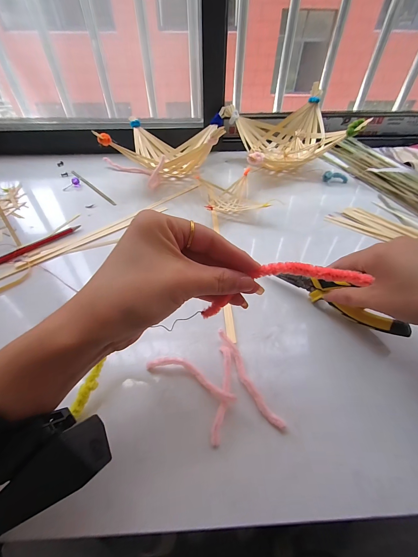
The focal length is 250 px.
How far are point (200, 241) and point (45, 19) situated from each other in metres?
0.730

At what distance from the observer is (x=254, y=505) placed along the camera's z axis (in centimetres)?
16.9

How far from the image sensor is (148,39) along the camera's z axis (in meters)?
0.556

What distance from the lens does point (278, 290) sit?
301 millimetres

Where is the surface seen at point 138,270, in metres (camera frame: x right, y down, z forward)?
(-0.038, -0.004, 0.135)

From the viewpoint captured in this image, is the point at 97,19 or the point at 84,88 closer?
the point at 97,19

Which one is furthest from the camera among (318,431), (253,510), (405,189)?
(405,189)

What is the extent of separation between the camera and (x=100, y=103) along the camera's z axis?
63.6 cm

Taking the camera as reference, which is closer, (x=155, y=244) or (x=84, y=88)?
(x=155, y=244)

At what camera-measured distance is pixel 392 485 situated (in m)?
0.177

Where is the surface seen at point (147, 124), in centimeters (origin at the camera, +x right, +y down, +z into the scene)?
(-13.7, -34.5, 55.5)

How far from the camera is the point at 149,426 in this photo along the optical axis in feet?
0.650

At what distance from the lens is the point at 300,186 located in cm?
48.3

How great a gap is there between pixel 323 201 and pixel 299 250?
0.511ft

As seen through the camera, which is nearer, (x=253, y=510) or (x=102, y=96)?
(x=253, y=510)

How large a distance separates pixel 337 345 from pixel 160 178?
0.439 m

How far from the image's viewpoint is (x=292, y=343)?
0.251 metres

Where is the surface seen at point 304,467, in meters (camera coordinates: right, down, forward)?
(0.071, 0.140, 0.183)

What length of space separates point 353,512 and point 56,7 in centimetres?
90.3

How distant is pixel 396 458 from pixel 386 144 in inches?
28.05

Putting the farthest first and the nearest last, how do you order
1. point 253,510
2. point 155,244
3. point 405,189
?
point 405,189
point 253,510
point 155,244

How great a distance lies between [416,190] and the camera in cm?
44.7

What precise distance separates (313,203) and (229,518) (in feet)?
1.425
